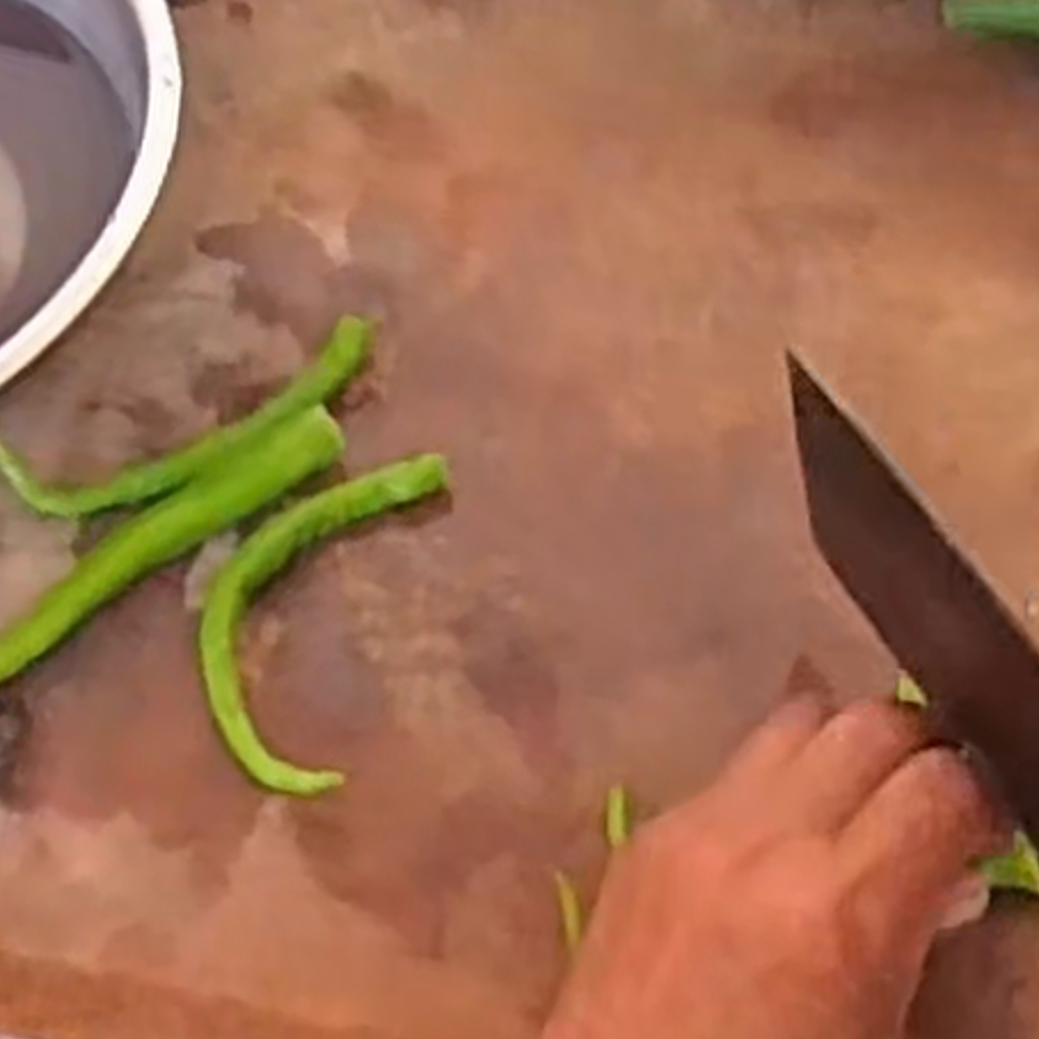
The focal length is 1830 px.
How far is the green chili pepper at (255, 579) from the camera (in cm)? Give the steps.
Endpoints: (405, 458), (283, 796)
Physical span ≈ 9.3 cm
Span in pixels = √((405 - 283)² + (796 - 458)²) = 359 px
Distance from the camera = focal length · physical span / span in pixels = 1830 · 9.3 / 359 = 47.4 cm
